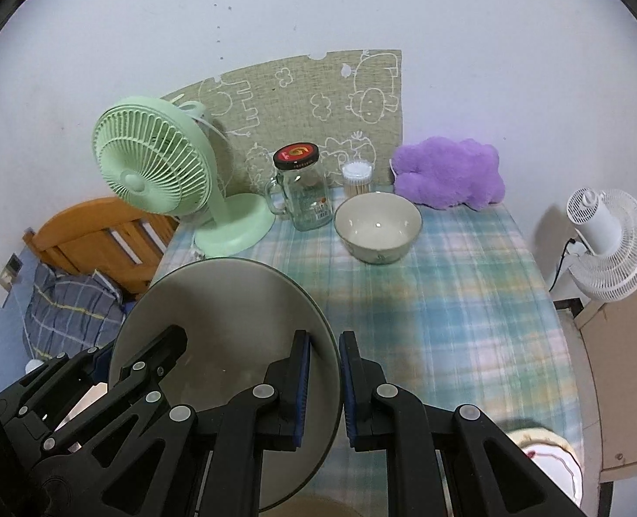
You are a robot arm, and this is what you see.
Depth to the spot at pixel (253, 358), please. -> I'd say 15.3 cm.
How far into the scene is the spot at pixel (295, 189), counting from the camera? -> Somewhere near 41.3 cm.
I want to know how far the spot at pixel (266, 225) is from the camera. -> Maybe 50.0 cm.
So how far away from us is the spot at pixel (415, 105) in this picture? -> 41.4 cm, roughly.
